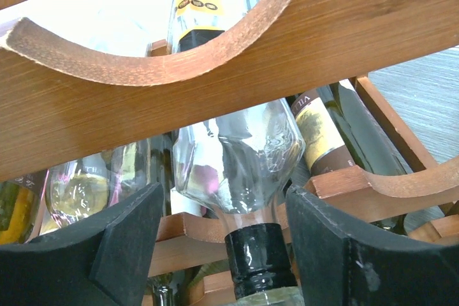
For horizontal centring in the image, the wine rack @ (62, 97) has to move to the right.
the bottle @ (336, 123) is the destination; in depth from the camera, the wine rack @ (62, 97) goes farther
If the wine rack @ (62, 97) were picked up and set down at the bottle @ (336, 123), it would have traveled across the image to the right.
